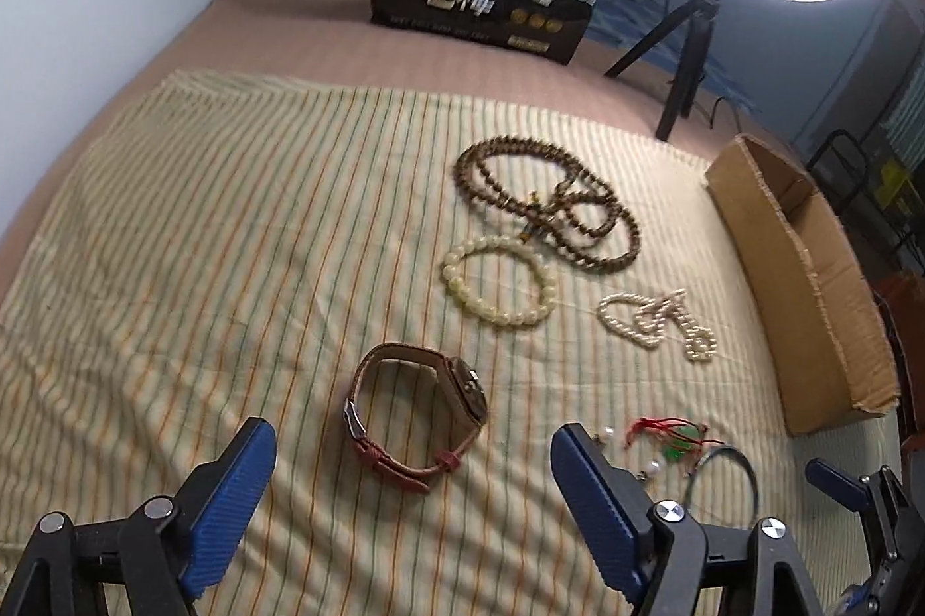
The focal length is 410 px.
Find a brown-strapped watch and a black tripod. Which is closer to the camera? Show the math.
Brown-strapped watch: at (457, 378), depth ~ 16.8 cm
Black tripod: at (685, 82), depth ~ 29.3 cm
Compare the depths: 16.8 < 29.3
Closer to the camera: brown-strapped watch
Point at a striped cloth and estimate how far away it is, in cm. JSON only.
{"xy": [247, 232], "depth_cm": 20.8}
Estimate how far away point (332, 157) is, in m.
0.241
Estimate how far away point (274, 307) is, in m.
0.191
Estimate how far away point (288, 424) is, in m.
0.167
